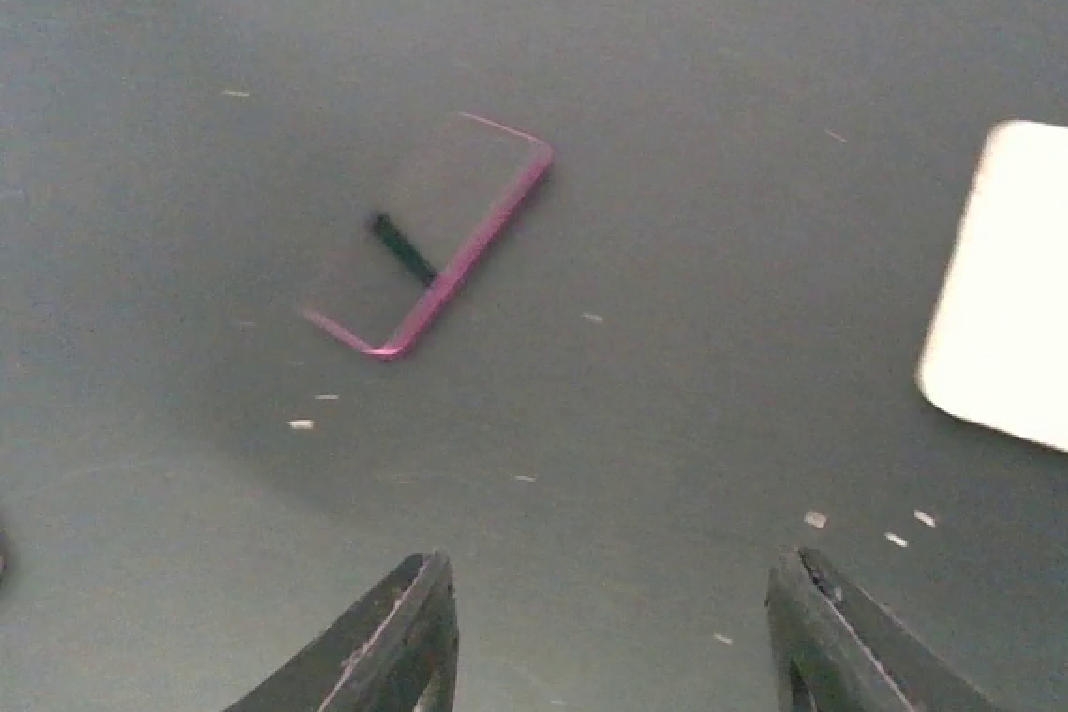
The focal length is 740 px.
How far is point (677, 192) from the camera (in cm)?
37.9
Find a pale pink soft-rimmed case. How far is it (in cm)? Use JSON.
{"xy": [531, 171], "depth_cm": 40.7}
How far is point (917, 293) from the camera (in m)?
0.323
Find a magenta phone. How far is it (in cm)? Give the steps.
Pixel: (385, 280)
Edge pixels: (339, 338), (508, 128)
Size in pixels = √((508 - 339)² + (338 - 128)²) = 270 px
Actual size ≈ 15.4 cm
Depth = focal length · actual size / size in pixels = 740 · 15.4 / 270 = 42.2 cm
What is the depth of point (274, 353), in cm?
38.8
